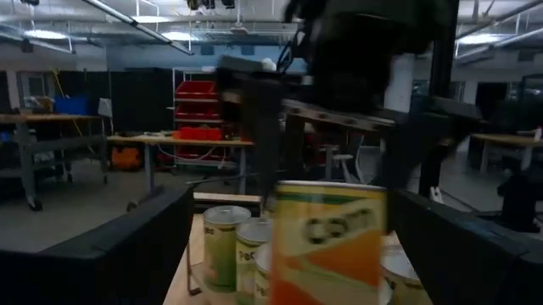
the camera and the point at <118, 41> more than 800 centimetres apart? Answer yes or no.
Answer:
No.
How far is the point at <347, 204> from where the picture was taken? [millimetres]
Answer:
141 millimetres.
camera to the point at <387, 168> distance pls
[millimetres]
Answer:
183 millimetres.
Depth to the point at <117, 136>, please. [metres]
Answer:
3.506 metres.
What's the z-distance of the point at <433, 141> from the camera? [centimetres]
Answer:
17.6 centimetres.
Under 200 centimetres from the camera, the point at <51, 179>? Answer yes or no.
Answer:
No.
